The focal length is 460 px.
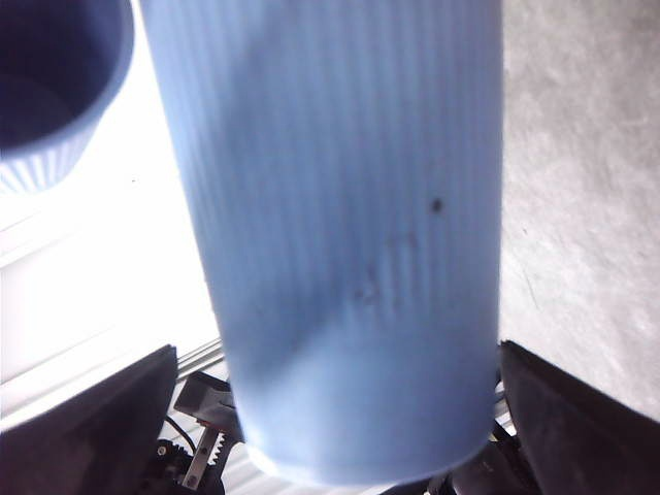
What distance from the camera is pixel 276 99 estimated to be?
7.2 cm

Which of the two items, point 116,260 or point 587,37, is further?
point 116,260

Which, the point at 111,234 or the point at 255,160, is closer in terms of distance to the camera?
the point at 255,160

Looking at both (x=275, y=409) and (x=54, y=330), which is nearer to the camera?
(x=275, y=409)

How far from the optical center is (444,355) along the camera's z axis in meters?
0.09

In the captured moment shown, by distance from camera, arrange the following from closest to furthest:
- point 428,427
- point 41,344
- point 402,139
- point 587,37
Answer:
point 402,139, point 428,427, point 587,37, point 41,344

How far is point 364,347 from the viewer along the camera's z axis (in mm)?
86

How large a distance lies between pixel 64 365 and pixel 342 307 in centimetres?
211.2

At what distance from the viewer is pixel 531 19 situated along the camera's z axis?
222 millimetres

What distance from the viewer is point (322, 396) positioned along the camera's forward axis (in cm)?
9.1

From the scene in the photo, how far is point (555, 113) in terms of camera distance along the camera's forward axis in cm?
23.9

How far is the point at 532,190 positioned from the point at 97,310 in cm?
192.1

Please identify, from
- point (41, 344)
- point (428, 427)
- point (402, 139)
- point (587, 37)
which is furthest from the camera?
point (41, 344)

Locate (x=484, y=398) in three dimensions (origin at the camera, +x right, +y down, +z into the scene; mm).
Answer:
(32, 34, 103)

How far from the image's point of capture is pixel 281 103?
7.2cm

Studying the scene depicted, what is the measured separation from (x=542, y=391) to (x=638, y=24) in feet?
0.48

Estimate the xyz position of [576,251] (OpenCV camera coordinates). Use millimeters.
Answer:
(144, 3, 285)

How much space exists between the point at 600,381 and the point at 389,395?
31.8 centimetres

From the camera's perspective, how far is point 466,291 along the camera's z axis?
9.1 cm

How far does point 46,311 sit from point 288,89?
2.12 meters

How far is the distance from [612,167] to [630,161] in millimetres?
13

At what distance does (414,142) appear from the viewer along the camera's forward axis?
0.246 feet

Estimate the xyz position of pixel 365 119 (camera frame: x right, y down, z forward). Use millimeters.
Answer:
(4, -20, 72)
